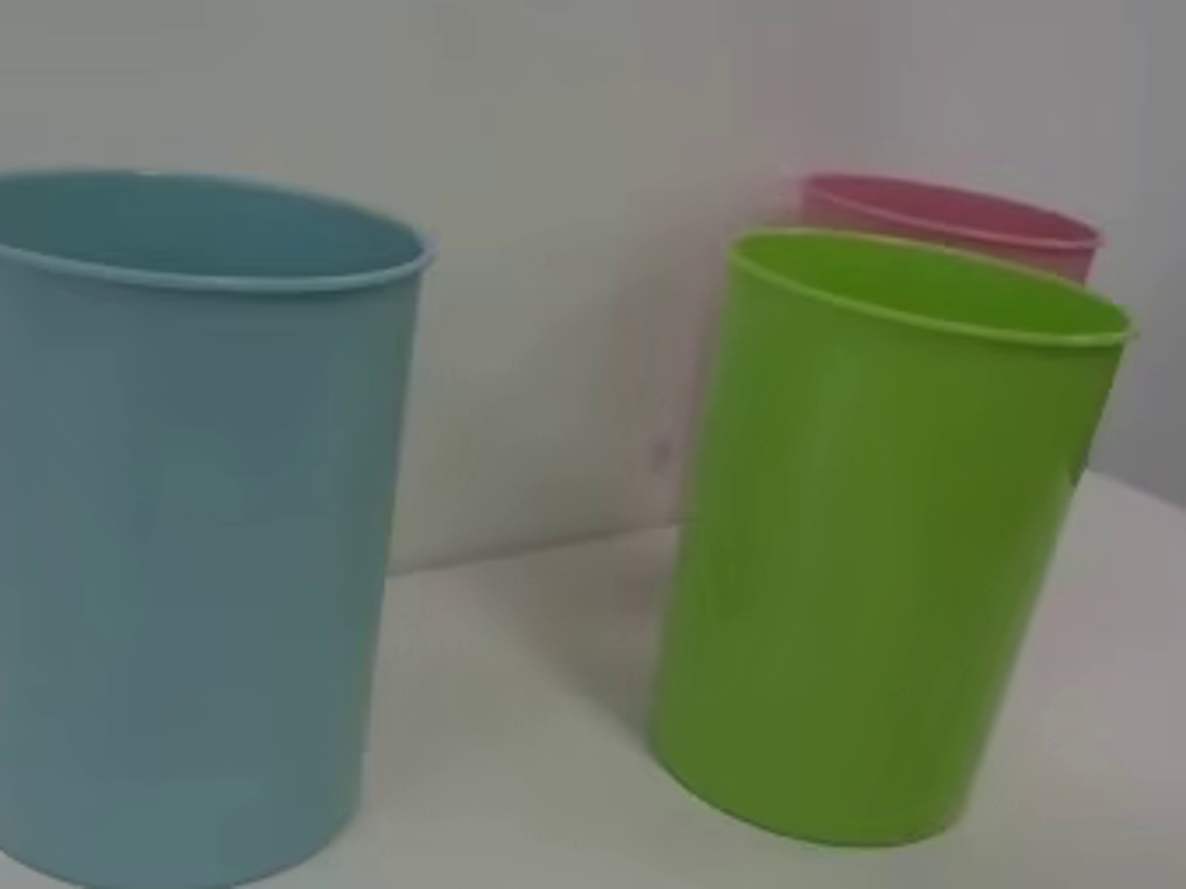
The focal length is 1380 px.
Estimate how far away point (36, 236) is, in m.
0.489
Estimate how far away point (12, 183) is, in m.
0.477
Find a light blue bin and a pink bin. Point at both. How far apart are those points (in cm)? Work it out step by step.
Light blue bin: pixel (176, 470), depth: about 41.2 cm
Pink bin: pixel (1033, 239), depth: about 74.8 cm
Difference across the image: about 40.7 cm
Depth difference = 74.8 - 41.2 = 33.6 cm
Distance = sqrt(difference across the image^2 + depth difference^2) = sqrt(40.7^2 + 33.6^2) = 52.8 cm
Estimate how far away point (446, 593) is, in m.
0.735
